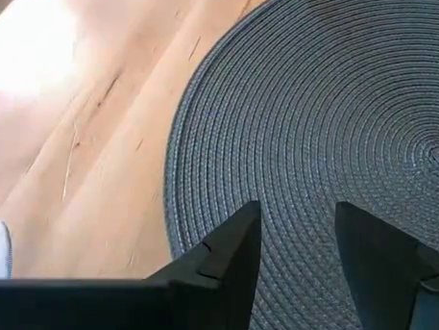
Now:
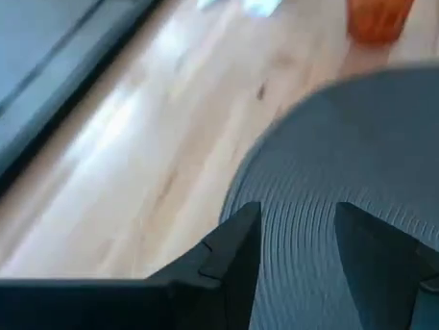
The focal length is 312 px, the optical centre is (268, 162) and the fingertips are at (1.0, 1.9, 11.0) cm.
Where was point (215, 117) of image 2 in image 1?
[170, 12]
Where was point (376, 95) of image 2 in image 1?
out of view
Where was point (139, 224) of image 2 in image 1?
[72, 130]
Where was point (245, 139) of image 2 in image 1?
[205, 40]
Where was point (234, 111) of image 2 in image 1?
[194, 4]
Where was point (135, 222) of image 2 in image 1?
[67, 128]
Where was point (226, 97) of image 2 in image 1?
out of view
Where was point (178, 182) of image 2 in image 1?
[121, 85]
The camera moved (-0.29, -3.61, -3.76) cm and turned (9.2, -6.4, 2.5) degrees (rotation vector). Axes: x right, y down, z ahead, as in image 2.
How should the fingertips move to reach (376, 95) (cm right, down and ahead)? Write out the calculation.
In image 1: out of view, so can't triangulate
Estimated depth ≈ 32.5 cm
Right of the camera = (x - centre x) * depth / focal length = (376 - 268) * 32.5 / 312 = 11.2 cm
Down from the camera = (y - centre y) * depth / focal length = (95 - 162) * 32.5 / 312 = -7.0 cm
Offset = (right, down, depth) - fingertips = (11.2, -7.0, 32.5) - (1.0, 1.9, 11.0) = (10.2, -8.9, 21.5) cm
Is that point where the fingertips would close? no
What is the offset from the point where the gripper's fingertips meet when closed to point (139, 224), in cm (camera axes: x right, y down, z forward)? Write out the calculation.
In image 1: (72, 130)
Lens distortion: small
Corrected for the turn = (72, 130) rotated by (-9.2, 6.4, -2.5) degrees = (118, 188)
Disparity in y = 188 - 224 = -36 px
Pixels from centre = 188 - 162 = 26 px
Depth = (focal length * move down - pixels from centre * move ahead) / disparity = (312 * (-3.61) - 26 * (-3.76)) / (-36) = (-1126.32 - (-97.76)) / (-36) = -1028.56 / (-36) = 28.6 cm
Right of the camera = (x - centre x) * depth / focal length = (139 - 268) * 28.6 / 312 = -11.8 cm
Down from the camera = (y - centre y) * depth / focal length = (224 - 162) * 28.6 / 312 = 5.7 cm
Offset = (right, down, depth) - fingertips = (-11.8, 5.7, 28.6) - (1.0, 1.9, 11.0) = (-12.8, 3.8, 17.6) cm
Is that point where the fingertips would close? no
